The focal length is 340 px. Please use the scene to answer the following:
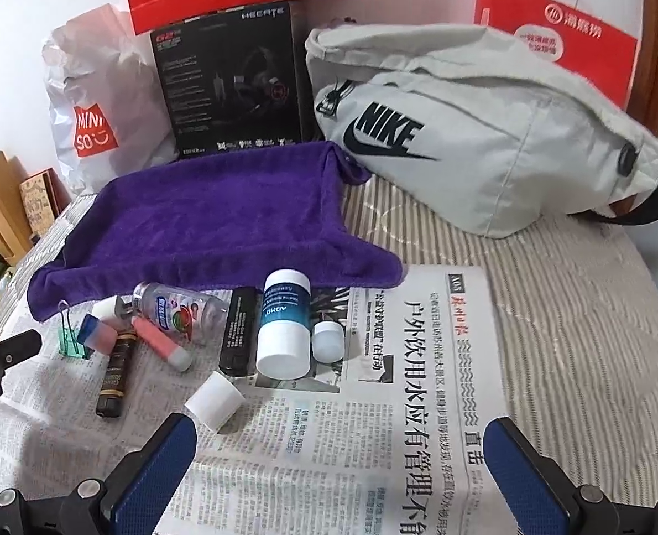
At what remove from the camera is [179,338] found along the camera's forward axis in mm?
257

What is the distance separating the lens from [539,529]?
5.3 centimetres

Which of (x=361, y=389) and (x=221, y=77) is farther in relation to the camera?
(x=221, y=77)

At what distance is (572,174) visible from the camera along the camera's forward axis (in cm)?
23.6

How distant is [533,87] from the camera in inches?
8.57

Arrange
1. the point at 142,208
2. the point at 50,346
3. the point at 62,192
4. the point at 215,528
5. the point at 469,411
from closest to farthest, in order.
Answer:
1. the point at 215,528
2. the point at 469,411
3. the point at 50,346
4. the point at 142,208
5. the point at 62,192

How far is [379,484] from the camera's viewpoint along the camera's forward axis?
0.156 meters

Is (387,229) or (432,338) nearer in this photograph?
(432,338)

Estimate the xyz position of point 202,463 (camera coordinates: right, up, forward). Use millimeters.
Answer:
(-77, -114, 168)

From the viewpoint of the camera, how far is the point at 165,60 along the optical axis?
1.297 feet

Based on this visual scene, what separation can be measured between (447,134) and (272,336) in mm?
238

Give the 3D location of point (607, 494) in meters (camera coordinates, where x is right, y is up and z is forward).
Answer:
(0.195, -0.147, 0.134)

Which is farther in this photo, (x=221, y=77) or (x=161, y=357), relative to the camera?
(x=221, y=77)

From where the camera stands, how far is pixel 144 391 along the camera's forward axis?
22.3cm

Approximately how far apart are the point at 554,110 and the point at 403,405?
262mm

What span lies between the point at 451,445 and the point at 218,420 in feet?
0.481

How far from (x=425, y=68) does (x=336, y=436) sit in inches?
14.23

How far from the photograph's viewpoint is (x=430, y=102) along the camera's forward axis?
0.303 meters

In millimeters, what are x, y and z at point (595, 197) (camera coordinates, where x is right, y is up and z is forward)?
(254, 80, 252)

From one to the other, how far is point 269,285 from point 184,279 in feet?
0.300

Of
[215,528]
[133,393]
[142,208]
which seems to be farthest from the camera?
[142,208]

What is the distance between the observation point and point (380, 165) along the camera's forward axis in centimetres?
38.2

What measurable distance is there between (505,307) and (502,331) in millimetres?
28
